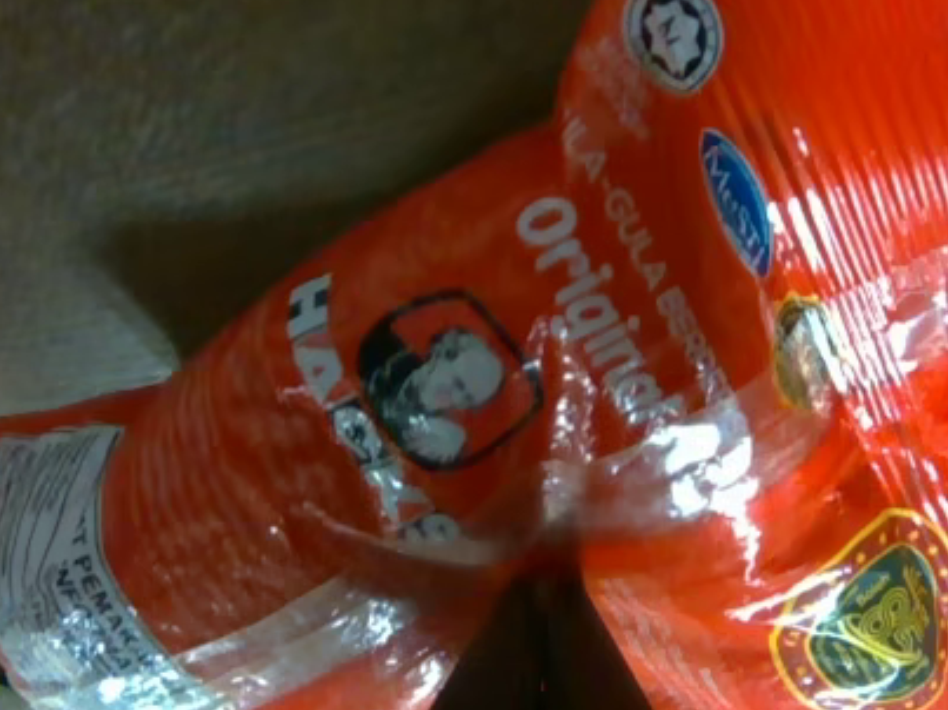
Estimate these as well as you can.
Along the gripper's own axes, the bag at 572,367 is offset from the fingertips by 3 mm to the right, 35 mm up and 1 mm forward.
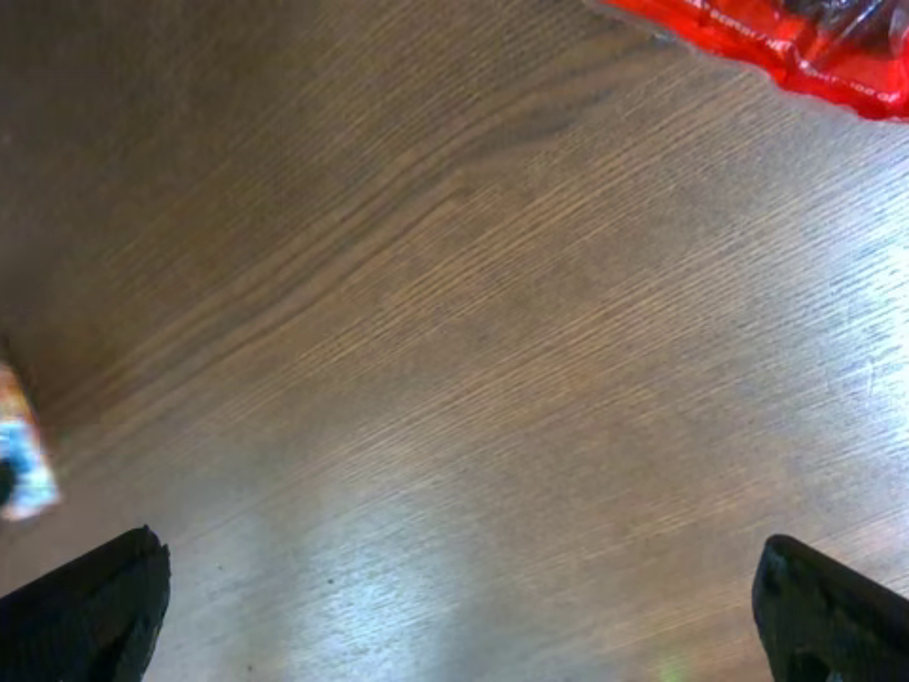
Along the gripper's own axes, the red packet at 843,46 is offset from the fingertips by 91 mm to the right, 74 mm up and 90 mm forward.
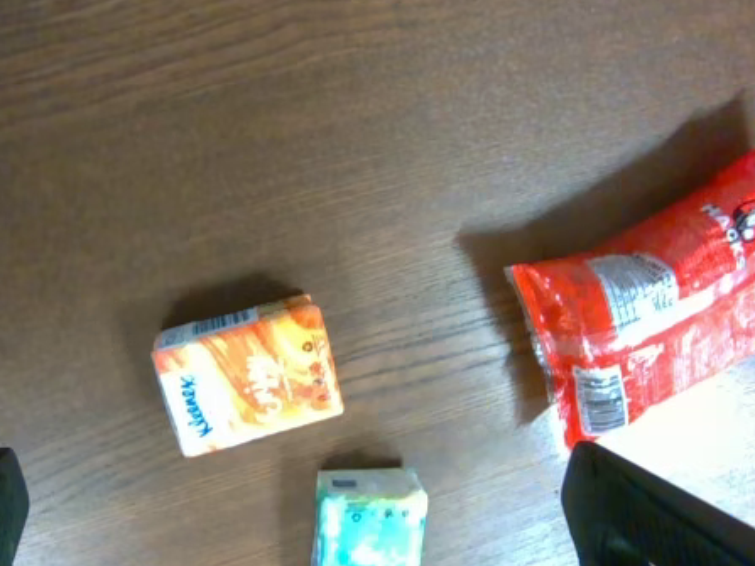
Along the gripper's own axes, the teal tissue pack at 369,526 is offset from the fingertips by 35 mm to the right, 150 mm down and 115 mm forward.
